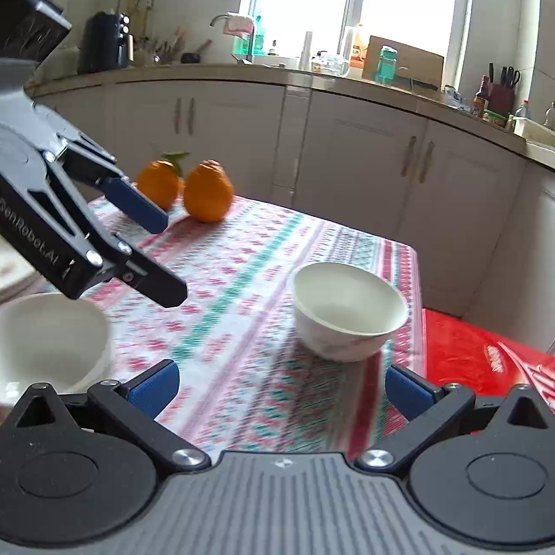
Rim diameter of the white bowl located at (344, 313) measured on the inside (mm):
103 millimeters
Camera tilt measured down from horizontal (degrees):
32 degrees
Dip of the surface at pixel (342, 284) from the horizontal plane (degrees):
55 degrees
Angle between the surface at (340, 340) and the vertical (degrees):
16 degrees
